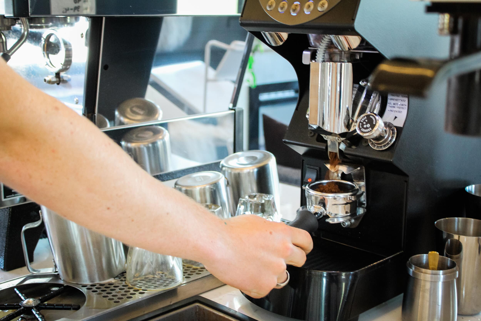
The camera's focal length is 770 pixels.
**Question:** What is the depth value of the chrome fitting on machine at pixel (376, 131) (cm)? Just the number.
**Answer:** 92.4

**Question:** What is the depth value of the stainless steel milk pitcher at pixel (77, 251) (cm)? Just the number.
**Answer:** 103.9

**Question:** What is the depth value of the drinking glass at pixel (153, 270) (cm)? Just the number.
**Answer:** 104.0

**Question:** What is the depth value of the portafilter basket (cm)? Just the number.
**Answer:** 97.0

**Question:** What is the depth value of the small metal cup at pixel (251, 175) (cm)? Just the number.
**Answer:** 118.9

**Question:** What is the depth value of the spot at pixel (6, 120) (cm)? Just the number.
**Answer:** 72.7

